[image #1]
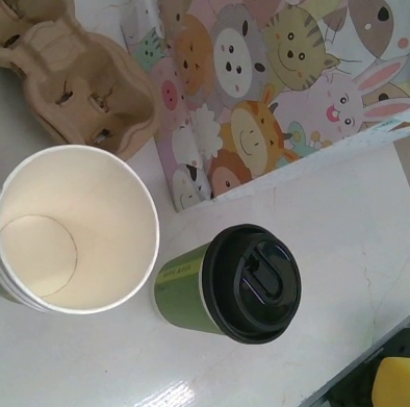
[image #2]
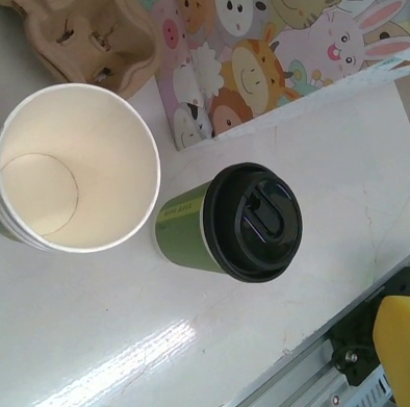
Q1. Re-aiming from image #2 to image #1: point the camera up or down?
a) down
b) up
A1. b

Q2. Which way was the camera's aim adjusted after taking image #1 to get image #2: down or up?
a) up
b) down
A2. b

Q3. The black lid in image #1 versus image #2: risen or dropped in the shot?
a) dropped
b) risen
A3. a

